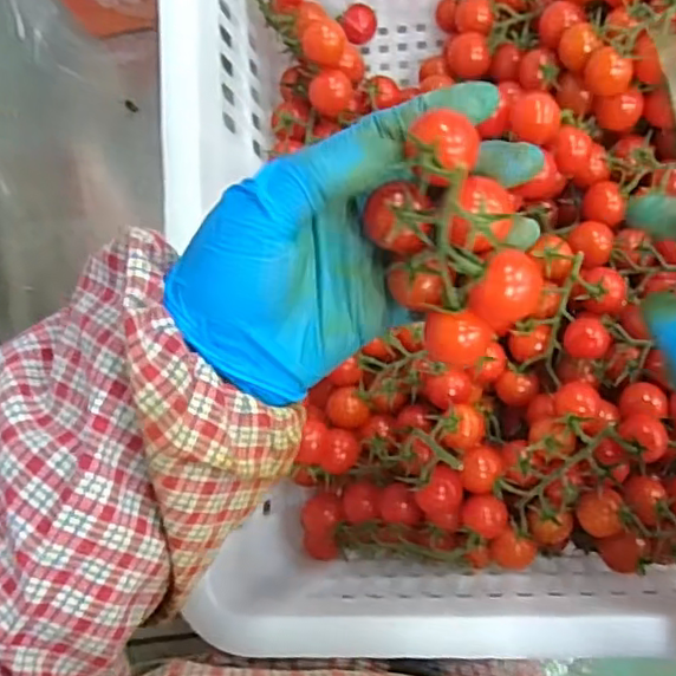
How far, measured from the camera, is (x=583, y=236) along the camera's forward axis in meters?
0.397

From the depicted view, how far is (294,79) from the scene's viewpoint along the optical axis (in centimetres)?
45.8

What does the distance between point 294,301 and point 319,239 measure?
2.5cm

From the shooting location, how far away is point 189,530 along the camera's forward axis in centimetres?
25.7

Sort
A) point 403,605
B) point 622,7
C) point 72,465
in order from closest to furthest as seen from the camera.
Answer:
point 72,465 → point 403,605 → point 622,7

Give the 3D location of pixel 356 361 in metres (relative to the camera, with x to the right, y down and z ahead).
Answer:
(0.012, 0.014, 0.418)

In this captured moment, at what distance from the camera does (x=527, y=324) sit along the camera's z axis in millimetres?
392

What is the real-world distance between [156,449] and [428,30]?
38.2 cm

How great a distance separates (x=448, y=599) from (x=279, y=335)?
0.168m

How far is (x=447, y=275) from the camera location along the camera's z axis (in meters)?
0.260

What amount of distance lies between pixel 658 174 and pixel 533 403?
0.147m

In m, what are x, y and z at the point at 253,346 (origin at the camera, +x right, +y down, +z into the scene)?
(-0.029, 0.003, 0.258)

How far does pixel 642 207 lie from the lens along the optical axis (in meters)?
0.254

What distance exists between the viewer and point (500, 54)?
0.442m

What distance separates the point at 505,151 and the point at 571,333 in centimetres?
14.8

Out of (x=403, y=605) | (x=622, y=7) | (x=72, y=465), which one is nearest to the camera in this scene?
(x=72, y=465)

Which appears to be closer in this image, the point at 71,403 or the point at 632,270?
the point at 71,403

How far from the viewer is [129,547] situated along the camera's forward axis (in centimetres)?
25.1

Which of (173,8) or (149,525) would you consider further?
(173,8)

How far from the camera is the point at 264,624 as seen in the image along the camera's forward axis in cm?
33.0

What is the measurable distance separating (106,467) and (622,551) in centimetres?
25.7

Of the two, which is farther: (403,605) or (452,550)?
(452,550)

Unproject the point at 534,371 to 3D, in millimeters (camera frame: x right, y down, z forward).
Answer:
(111, 19, 392)
